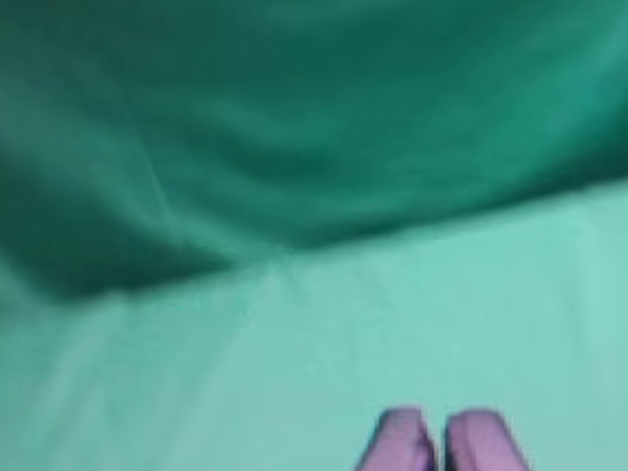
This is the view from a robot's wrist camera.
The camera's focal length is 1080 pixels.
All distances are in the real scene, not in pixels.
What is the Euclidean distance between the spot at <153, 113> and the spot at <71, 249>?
0.136 m.
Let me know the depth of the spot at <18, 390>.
0.768 m.
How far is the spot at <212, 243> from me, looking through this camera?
0.852 m.
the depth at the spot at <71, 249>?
0.874 m.
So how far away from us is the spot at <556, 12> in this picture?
0.709 m.
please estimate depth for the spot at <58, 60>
0.804 m.
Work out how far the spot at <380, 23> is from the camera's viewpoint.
0.744 m.
